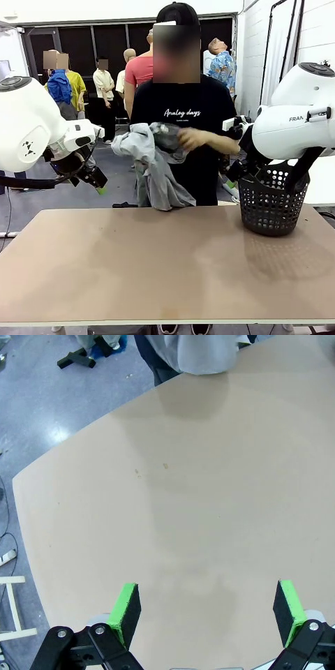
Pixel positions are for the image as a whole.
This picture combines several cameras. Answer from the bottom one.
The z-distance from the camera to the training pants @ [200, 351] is 43.3 cm.
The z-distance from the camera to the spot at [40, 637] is 138.2 cm.
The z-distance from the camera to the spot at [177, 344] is 42.9 cm.
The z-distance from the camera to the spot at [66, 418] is 170.5 cm.
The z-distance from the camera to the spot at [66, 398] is 176.1 cm.
